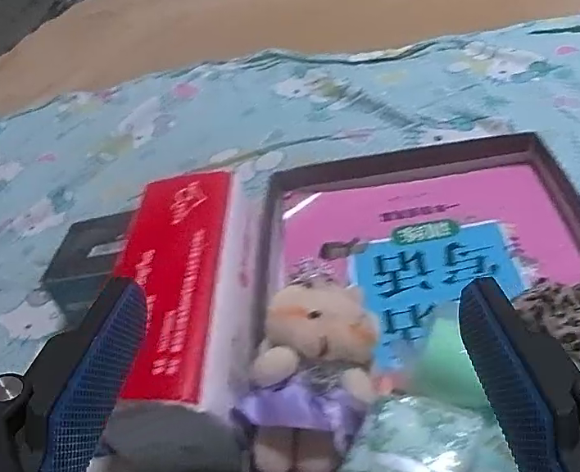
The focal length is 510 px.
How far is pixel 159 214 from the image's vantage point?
32.3 cm

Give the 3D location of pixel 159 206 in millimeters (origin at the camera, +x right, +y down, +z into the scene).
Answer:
(-87, -18, 329)

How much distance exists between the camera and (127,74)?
72.6 centimetres

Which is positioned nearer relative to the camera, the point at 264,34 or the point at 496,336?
the point at 496,336

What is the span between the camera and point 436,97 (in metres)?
0.506

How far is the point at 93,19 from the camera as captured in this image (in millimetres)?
1035

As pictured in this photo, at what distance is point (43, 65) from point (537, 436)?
1008 mm

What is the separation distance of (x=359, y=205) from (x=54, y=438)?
0.342 meters

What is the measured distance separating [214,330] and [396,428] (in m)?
0.101

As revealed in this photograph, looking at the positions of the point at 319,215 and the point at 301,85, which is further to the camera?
the point at 301,85

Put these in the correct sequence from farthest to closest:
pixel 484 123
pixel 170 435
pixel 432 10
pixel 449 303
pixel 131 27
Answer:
pixel 131 27, pixel 432 10, pixel 484 123, pixel 449 303, pixel 170 435

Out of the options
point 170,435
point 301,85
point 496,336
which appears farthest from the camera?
point 301,85

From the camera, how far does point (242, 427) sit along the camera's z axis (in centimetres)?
24.2

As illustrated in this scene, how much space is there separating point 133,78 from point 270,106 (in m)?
0.268

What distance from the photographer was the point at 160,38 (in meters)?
0.811

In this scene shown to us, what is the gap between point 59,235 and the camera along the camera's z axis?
47.6 centimetres

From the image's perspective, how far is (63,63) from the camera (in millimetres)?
837

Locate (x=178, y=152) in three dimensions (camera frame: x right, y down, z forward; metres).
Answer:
(-0.124, -0.089, 0.544)

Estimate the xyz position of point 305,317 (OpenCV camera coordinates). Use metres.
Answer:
(0.008, 0.042, 0.256)

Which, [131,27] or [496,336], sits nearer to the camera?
[496,336]

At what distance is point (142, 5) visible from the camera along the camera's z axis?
101.4cm

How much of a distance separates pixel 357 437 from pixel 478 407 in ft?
0.193

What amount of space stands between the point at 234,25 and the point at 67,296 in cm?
58.6
